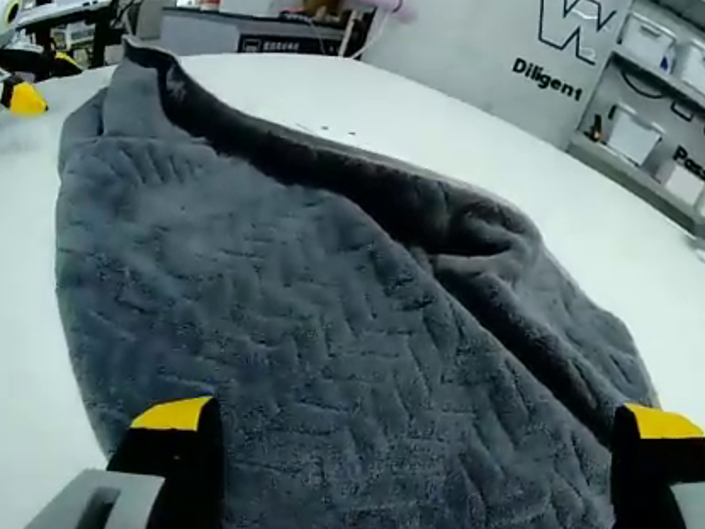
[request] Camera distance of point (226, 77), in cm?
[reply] 52.3
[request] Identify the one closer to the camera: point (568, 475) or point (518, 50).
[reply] point (568, 475)
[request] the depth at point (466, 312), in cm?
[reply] 19.9
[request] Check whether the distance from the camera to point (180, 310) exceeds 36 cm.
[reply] no
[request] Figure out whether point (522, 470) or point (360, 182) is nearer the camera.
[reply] point (522, 470)
